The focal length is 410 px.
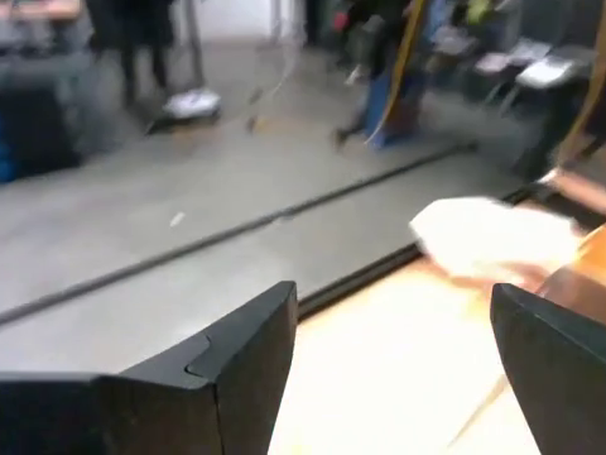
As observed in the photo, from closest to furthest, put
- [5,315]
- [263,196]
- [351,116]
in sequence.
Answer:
[5,315], [263,196], [351,116]

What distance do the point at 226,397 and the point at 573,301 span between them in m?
0.522

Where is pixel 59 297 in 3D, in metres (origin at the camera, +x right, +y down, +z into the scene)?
(-0.826, 0.241, 1.481)

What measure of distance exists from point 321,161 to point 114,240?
1.136m

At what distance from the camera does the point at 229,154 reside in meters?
2.400

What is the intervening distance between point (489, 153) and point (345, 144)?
904mm

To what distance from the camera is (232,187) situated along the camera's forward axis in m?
2.096

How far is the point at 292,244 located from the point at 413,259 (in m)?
1.149

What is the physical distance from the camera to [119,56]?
2751mm

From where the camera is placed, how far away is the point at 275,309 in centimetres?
8.9

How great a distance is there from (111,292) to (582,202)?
57.19 inches

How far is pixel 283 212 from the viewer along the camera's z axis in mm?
1902

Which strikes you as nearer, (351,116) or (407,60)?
(407,60)

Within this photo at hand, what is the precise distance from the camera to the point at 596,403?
61 millimetres

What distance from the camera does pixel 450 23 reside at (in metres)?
2.306

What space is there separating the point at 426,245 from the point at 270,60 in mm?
3833

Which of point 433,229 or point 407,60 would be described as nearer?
point 433,229

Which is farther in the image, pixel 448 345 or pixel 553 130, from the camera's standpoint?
pixel 553 130

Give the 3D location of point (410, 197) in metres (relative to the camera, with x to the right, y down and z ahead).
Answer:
(0.546, -0.149, 2.021)

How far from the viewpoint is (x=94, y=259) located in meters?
1.655

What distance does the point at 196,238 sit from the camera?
1761 mm

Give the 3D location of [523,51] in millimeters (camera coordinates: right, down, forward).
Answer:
(1115, -894, 1961)

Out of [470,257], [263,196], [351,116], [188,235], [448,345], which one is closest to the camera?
[448,345]
